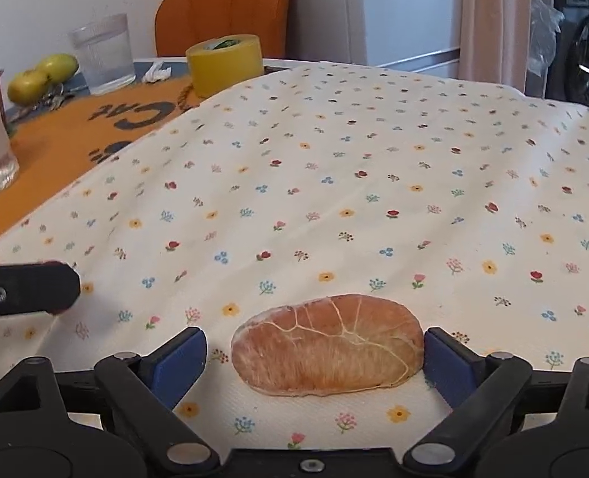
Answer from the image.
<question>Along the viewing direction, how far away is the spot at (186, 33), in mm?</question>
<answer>1036 millimeters</answer>
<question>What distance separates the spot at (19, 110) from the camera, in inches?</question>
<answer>21.3 inches</answer>
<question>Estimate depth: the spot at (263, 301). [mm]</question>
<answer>189 millimeters</answer>
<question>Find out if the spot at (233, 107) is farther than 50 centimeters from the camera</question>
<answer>no</answer>
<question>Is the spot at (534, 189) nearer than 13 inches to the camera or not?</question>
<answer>yes</answer>
